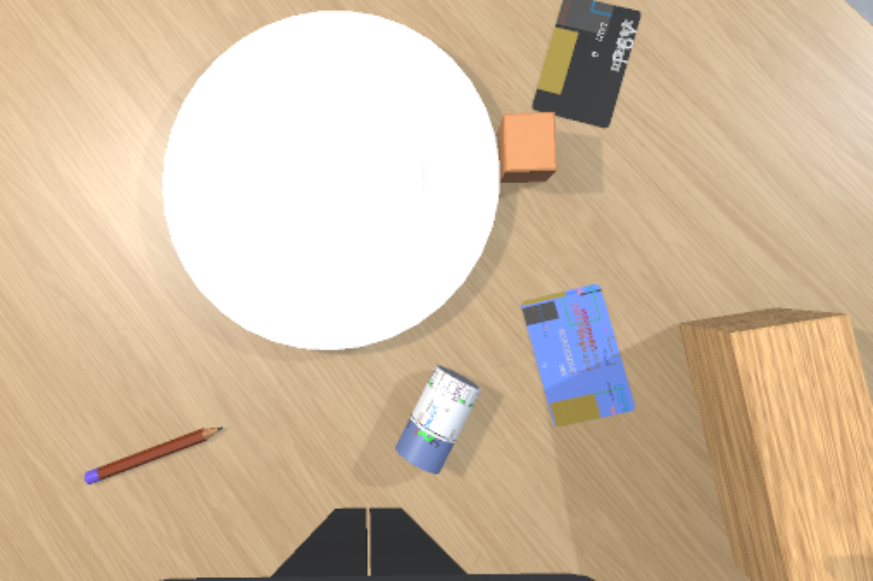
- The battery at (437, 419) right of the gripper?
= yes
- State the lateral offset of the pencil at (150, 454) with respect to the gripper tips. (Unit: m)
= left 0.152
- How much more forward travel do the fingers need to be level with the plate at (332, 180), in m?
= 0.321
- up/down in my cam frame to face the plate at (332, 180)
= up
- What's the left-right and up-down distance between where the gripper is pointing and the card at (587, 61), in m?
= right 0.155, up 0.174
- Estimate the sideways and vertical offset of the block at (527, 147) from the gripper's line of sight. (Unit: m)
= right 0.100, up 0.109
